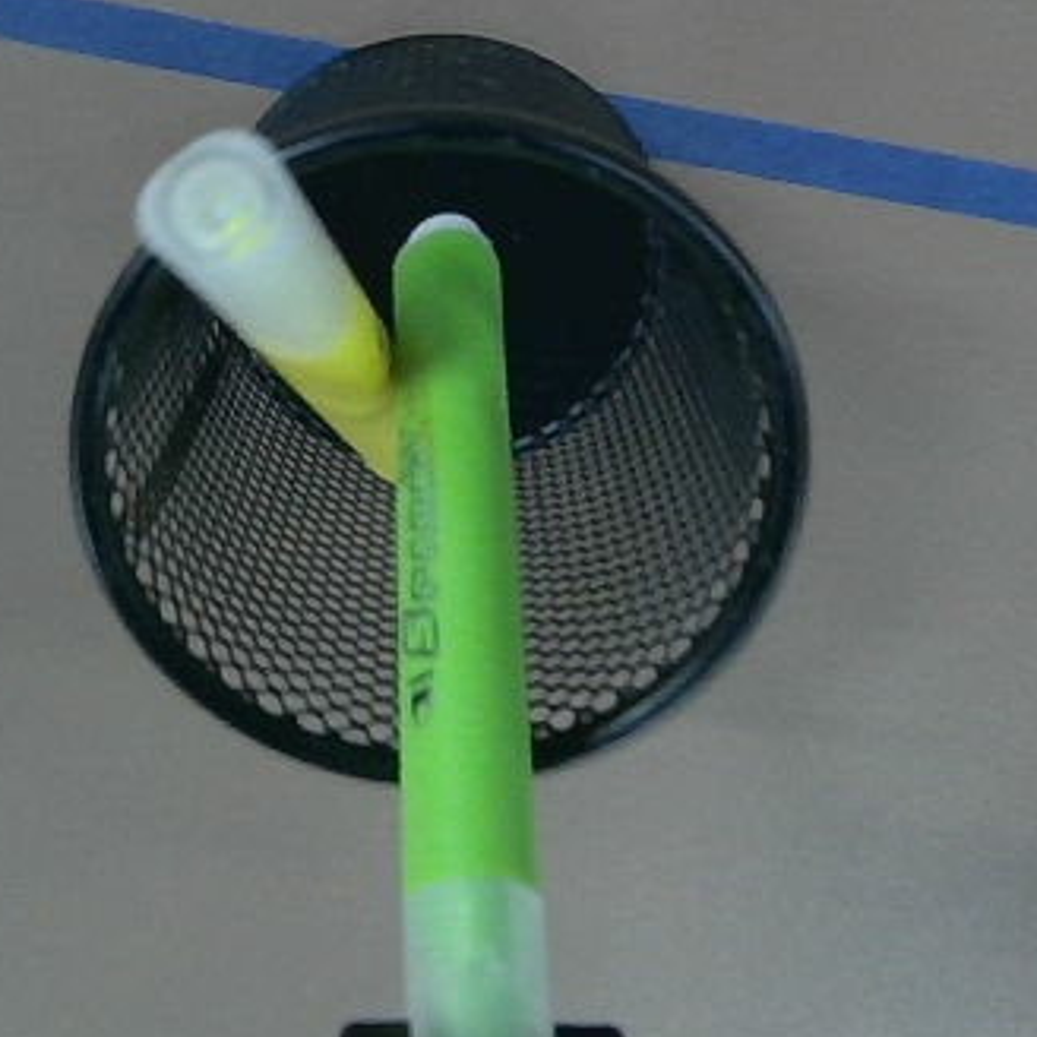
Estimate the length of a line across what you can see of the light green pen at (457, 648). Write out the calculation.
Real size ≈ 1.3 cm
Edge pixels: (398, 653), (521, 644)
Apparent size = √((521 − 398)² + (653 − 644)²) = 123 px
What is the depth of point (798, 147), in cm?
25.5
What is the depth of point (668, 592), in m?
0.198
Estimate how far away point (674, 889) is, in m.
0.304
